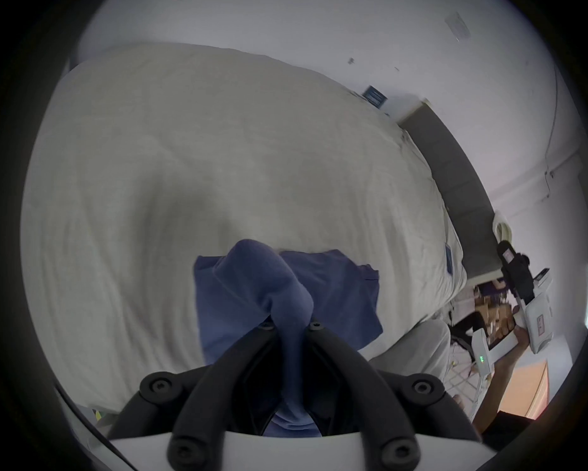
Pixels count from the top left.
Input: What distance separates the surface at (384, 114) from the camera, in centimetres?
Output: Approximately 89.7 centimetres.
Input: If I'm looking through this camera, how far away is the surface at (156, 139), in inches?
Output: Approximately 8.6 inches.
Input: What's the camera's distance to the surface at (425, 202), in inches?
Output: Approximately 25.4 inches.
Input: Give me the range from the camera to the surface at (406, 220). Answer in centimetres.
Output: Approximately 50.8 centimetres.
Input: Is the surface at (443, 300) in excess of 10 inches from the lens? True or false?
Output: True.
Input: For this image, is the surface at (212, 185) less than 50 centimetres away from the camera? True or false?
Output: True.
